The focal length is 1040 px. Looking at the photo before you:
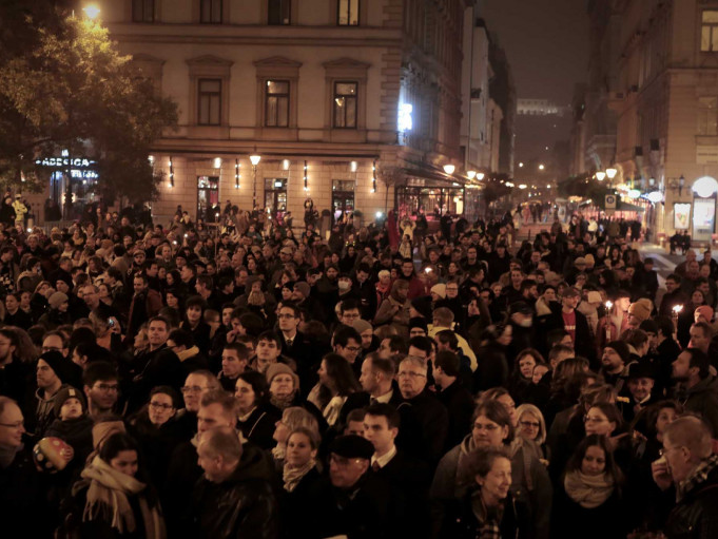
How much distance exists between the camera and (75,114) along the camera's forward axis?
34.7 metres

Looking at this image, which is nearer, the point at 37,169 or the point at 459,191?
the point at 37,169

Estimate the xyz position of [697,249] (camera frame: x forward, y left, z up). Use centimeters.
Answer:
(4862, -1585, 94)

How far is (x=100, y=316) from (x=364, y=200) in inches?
1481

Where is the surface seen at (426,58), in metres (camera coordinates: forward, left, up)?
(56.65, -3.69, 11.52)

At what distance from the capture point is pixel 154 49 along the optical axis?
4835 cm

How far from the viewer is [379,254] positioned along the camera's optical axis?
65.2 ft

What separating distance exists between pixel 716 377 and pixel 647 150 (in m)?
53.9

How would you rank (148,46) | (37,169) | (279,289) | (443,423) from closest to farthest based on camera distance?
(443,423) < (279,289) < (37,169) < (148,46)

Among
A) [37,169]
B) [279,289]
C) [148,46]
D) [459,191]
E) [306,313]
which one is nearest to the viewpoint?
[306,313]

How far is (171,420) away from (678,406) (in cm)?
346

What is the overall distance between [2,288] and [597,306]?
8519 millimetres

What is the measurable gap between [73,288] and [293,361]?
21.8ft

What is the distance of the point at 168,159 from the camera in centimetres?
4886

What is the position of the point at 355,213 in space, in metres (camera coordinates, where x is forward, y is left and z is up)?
(40.31, 0.12, 2.17)

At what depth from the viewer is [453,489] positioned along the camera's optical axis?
5.89 meters

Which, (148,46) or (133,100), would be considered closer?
(133,100)

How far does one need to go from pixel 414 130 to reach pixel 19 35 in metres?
25.9

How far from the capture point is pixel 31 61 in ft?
107

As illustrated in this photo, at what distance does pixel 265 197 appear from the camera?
4873 centimetres

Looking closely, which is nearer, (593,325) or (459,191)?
(593,325)

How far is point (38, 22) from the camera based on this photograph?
31945mm

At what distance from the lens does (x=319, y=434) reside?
21.3ft
